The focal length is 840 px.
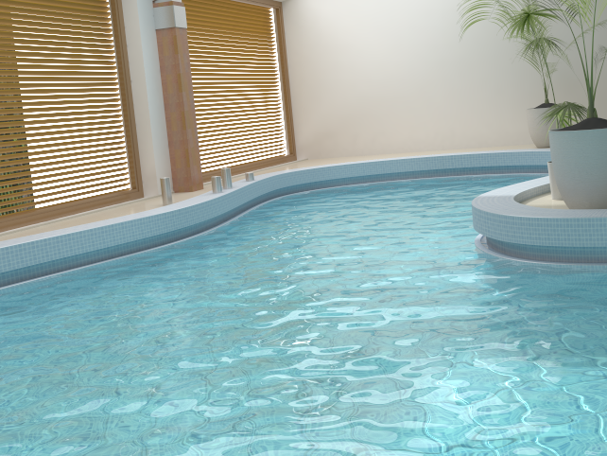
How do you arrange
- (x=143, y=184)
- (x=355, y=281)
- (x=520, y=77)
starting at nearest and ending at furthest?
1. (x=355, y=281)
2. (x=143, y=184)
3. (x=520, y=77)

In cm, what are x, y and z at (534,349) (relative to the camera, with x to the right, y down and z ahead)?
(111, 58, 398)

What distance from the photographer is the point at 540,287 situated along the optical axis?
17.0ft

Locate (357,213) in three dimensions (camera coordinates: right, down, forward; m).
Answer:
(0.62, -0.17, 9.53)

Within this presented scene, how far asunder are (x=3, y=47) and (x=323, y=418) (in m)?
7.28

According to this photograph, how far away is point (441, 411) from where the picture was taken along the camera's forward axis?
3348 mm

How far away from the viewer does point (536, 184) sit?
770 centimetres

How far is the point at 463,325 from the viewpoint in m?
4.51

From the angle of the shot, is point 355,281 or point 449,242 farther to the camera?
point 449,242

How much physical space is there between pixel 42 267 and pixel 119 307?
1887mm

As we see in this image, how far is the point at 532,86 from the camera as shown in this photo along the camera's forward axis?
1425 centimetres

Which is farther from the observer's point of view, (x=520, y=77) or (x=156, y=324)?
(x=520, y=77)

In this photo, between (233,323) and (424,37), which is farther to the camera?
(424,37)

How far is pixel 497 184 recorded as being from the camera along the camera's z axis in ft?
36.1

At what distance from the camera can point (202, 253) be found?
7829 mm

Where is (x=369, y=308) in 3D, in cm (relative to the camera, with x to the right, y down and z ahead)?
(40, 49, 510)

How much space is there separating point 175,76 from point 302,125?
5052 mm

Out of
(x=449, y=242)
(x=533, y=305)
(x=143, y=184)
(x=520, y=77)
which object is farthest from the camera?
(x=520, y=77)

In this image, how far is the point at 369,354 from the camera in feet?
13.8

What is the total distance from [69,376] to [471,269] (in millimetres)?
2870

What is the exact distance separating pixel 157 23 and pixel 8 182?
3.17 meters

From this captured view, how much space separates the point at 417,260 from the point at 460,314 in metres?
1.71

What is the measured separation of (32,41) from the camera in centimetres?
965
